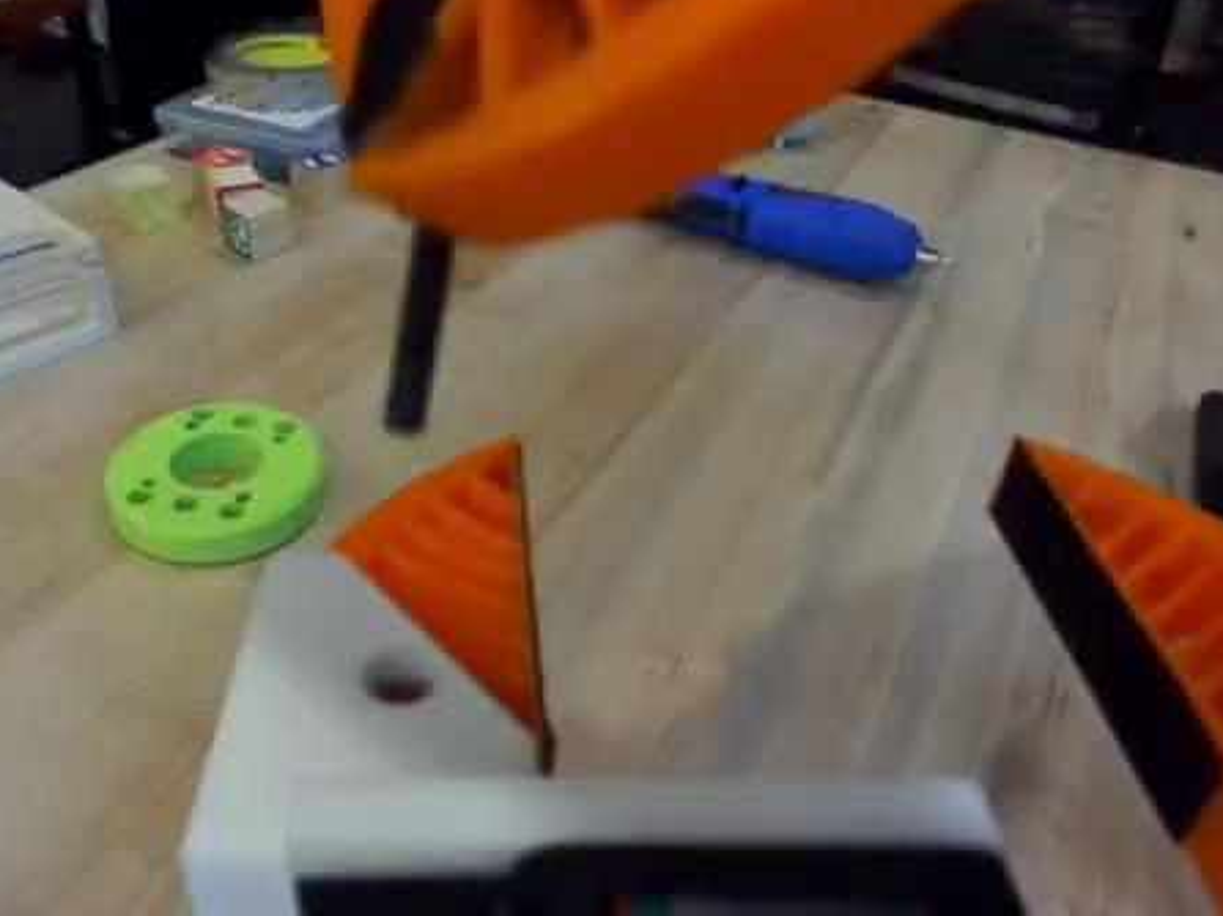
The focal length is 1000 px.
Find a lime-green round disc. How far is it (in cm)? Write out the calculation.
Position in the image: (218, 475)
Edges: (105, 484), (324, 484)
Size in the image = 324 - 105 = 219 px
Real size ≈ 8.7 cm
Depth = focal length · real size / size in the image = 1000 · 8.7 / 219 = 39.7 cm
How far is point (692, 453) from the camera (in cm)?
47.1
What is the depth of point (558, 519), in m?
0.43
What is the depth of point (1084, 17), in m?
1.48
